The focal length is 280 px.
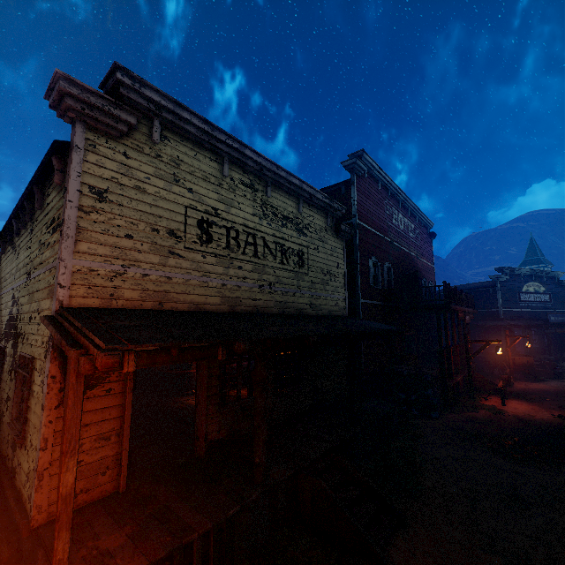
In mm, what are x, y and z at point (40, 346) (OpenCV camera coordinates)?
(-4363, 1152, 5086)

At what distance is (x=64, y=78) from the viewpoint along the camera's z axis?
475 centimetres

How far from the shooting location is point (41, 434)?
436cm

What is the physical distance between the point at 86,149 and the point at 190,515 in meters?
6.51

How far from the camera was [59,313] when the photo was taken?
4527mm

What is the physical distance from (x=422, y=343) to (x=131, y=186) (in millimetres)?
21597

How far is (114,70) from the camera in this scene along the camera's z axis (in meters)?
5.50

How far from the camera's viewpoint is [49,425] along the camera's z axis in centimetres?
442

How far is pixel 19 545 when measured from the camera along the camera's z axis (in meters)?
5.03

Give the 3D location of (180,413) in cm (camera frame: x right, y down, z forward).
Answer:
(-335, 431, 928)

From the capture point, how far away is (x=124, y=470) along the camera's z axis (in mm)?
5059

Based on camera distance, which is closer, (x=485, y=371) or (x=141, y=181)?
(x=141, y=181)

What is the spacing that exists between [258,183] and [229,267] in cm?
296

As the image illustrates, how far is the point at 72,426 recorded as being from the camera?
3.18 metres

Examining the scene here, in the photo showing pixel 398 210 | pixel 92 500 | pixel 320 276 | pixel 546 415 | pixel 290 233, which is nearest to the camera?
pixel 92 500

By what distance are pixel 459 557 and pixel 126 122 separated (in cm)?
995

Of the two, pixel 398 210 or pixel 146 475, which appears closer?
pixel 146 475

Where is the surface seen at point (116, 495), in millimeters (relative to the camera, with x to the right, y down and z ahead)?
(-2872, 3700, 4902)

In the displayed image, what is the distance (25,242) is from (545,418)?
1945cm

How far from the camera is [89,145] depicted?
524 centimetres

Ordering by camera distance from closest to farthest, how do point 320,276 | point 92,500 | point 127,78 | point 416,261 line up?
point 92,500
point 127,78
point 320,276
point 416,261

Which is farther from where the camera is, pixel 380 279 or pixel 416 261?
pixel 416 261

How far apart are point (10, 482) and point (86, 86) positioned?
738cm
